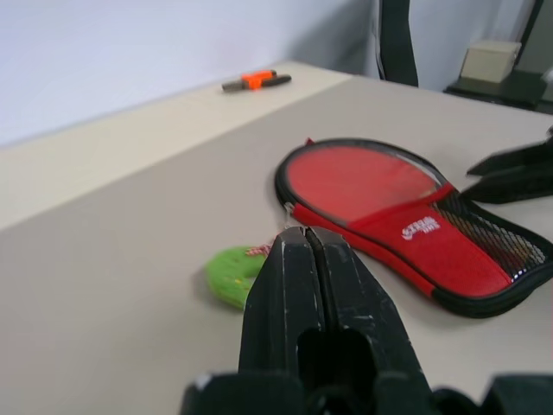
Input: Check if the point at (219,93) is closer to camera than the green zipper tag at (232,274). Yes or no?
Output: no
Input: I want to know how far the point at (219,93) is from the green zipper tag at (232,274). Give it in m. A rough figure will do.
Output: 0.49 meters
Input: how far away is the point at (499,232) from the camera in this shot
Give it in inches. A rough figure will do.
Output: 12 inches
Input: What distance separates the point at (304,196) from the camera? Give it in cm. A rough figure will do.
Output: 34 centimeters
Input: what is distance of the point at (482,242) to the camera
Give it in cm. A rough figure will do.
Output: 29 centimeters
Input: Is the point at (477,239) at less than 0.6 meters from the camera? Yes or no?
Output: yes
